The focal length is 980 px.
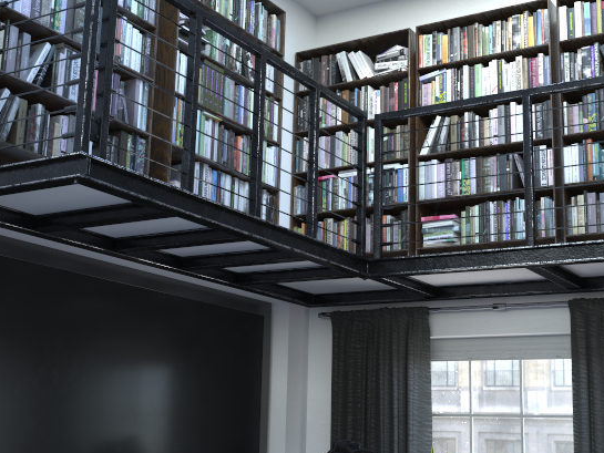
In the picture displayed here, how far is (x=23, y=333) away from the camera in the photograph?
15.0 ft

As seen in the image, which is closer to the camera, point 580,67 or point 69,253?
point 69,253

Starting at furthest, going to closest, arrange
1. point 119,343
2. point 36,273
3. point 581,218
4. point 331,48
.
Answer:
point 331,48 > point 581,218 > point 119,343 > point 36,273

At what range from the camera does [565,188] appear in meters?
5.57

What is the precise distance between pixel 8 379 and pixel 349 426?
93.9 inches

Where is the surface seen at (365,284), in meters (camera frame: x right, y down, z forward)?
(0.39, 0.35, 6.04)

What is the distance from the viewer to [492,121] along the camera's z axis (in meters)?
5.88

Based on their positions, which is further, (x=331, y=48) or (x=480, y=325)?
(x=331, y=48)

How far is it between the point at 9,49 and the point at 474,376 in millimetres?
3504

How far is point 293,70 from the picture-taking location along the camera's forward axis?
4.85 m

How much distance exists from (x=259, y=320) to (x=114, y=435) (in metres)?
1.50

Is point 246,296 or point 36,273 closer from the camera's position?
point 36,273

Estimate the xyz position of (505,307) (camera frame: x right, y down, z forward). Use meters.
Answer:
(1.19, 0.47, 5.79)

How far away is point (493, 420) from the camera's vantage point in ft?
19.4

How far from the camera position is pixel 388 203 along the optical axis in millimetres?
6108

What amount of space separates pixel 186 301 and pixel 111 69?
86.9 inches

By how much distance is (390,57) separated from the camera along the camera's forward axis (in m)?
6.34

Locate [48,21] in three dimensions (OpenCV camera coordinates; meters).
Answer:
(-1.13, -0.91, 4.34)

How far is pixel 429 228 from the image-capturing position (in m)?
5.94

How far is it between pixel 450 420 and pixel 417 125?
6.00ft

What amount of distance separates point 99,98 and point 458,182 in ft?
9.30

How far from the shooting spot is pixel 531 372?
5.86 meters

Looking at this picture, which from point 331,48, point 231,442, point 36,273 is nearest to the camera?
point 36,273
